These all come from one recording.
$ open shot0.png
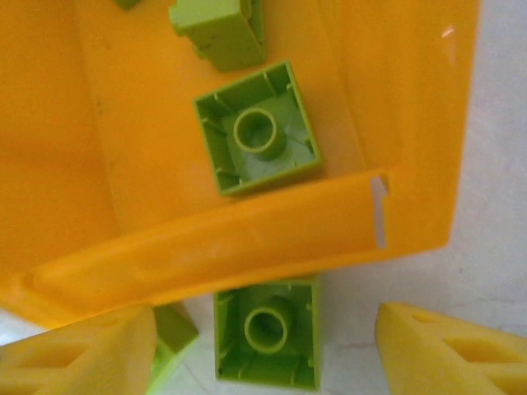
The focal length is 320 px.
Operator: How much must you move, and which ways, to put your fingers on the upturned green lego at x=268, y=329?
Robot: 1 millimeter right, then 13 millimeters down, then 8 millimeters forward
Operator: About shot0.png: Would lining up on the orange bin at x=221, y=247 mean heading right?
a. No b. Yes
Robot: a. No
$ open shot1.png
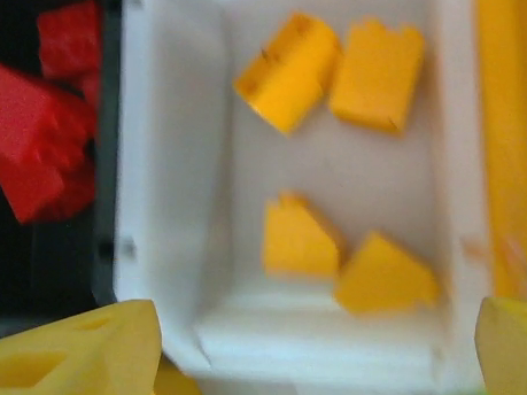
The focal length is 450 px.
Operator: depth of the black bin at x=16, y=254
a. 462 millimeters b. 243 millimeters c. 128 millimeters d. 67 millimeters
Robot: b. 243 millimeters
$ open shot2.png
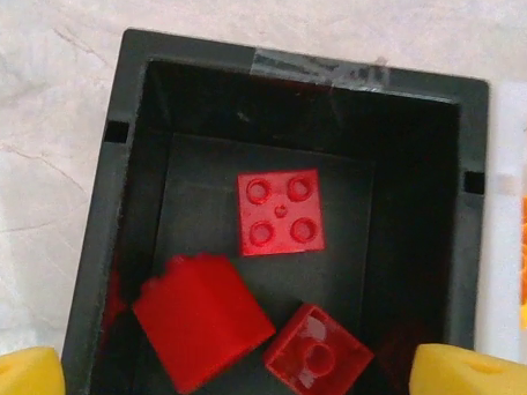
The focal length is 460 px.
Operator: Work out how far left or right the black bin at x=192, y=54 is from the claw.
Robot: 13 millimeters left
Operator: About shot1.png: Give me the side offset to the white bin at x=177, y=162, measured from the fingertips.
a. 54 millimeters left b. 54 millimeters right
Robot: a. 54 millimeters left
